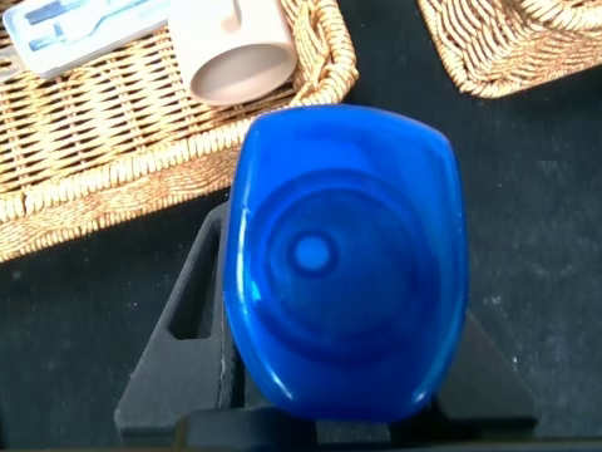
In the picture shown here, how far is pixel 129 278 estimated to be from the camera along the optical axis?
201 mm

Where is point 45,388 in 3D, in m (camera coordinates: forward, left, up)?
(0.186, 0.125, -0.080)

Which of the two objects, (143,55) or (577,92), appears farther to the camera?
(577,92)

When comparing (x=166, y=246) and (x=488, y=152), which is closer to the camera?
(x=166, y=246)

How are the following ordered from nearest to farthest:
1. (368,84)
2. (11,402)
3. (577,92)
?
(11,402)
(368,84)
(577,92)

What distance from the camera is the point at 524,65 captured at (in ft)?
0.74

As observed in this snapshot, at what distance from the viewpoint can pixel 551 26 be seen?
0.19 meters

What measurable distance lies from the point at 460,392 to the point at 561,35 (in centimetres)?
19.7

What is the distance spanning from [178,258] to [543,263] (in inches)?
7.74

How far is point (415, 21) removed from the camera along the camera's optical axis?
249 millimetres

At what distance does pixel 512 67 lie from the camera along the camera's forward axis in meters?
0.23

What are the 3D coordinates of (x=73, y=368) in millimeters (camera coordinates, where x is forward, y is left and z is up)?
(190, 112, -71)

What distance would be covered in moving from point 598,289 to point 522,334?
0.169 feet

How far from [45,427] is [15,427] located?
0.01 metres

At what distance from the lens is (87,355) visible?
0.19 m

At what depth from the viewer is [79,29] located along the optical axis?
0.20 metres

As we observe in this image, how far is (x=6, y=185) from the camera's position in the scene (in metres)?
0.19

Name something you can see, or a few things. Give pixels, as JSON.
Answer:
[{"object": "blue-capped bottle", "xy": [340, 256]}]
